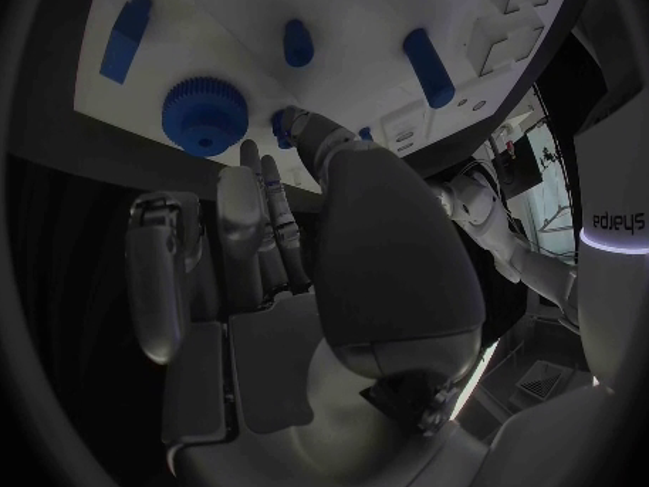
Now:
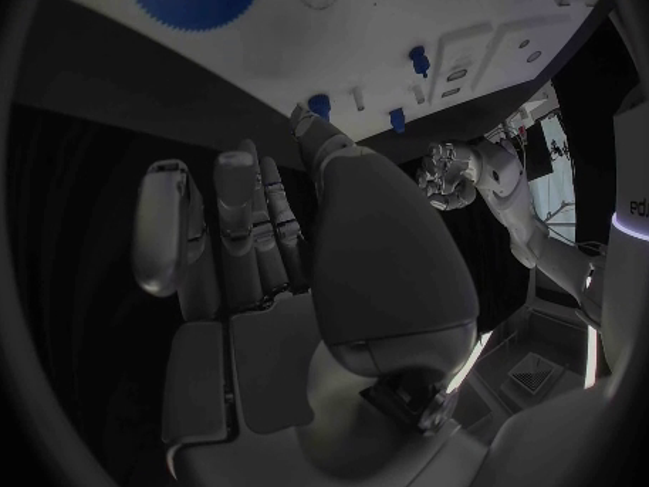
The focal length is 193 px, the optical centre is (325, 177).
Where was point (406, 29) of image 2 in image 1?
[349, 122]
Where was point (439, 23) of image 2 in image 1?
[376, 112]
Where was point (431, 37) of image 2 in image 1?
[374, 119]
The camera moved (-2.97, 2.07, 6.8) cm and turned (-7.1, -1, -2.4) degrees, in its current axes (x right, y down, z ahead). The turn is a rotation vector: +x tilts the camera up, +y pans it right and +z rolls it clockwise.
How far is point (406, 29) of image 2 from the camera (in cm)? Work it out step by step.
Same point in image 1: (349, 122)
Lens distortion: too large to triangulate
Depth ≈ 12.0 cm
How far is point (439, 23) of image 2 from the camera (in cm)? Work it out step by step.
Same point in image 1: (376, 112)
Lens distortion: too large to triangulate
Depth ≈ 11.6 cm
